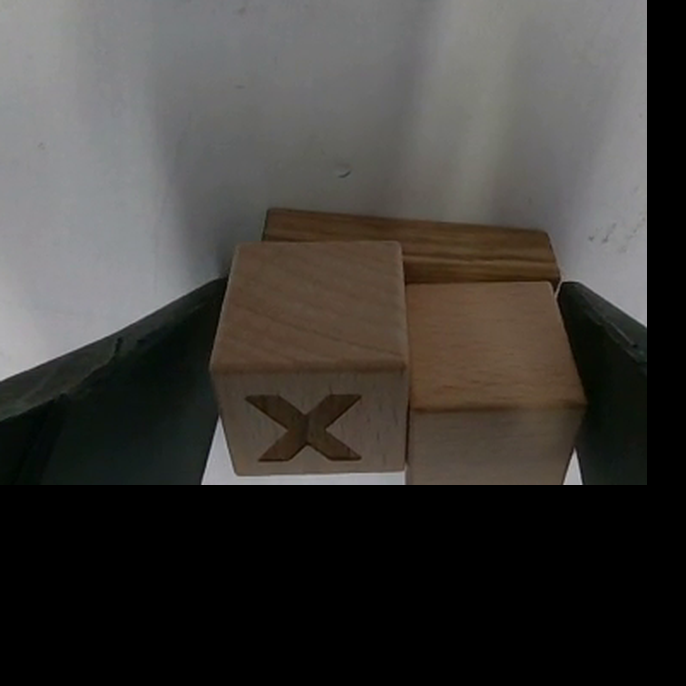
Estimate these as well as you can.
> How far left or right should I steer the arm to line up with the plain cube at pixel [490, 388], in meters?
right 0.018 m
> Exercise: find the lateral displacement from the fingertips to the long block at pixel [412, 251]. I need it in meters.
right 0.004 m
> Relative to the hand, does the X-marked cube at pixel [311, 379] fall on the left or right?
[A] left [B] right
A
